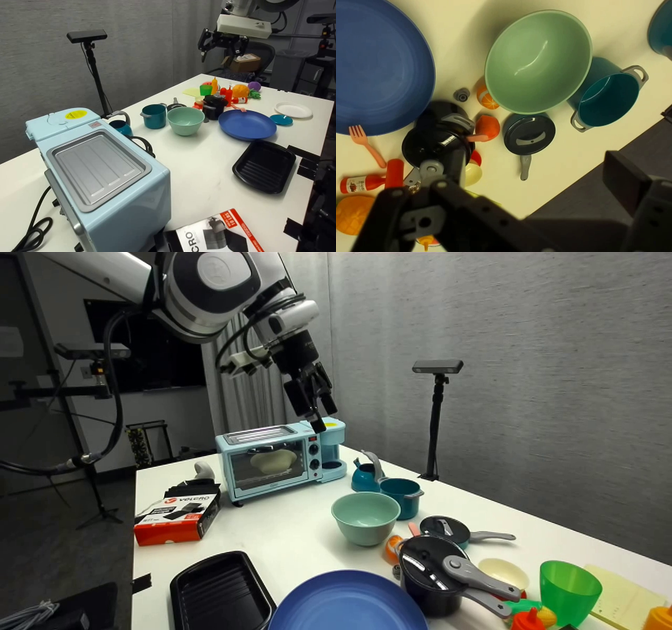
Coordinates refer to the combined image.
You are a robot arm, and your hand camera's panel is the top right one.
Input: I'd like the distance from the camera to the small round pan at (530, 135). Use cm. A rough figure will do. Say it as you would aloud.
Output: fifty-five centimetres
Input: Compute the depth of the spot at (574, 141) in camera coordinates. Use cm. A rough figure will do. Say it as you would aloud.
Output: sixty-six centimetres
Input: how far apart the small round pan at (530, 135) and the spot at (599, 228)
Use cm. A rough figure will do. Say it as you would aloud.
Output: forty-six centimetres
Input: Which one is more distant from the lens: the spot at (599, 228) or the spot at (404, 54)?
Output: the spot at (404, 54)
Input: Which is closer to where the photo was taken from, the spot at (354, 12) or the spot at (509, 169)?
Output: the spot at (354, 12)
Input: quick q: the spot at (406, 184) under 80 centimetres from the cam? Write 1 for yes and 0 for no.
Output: 1
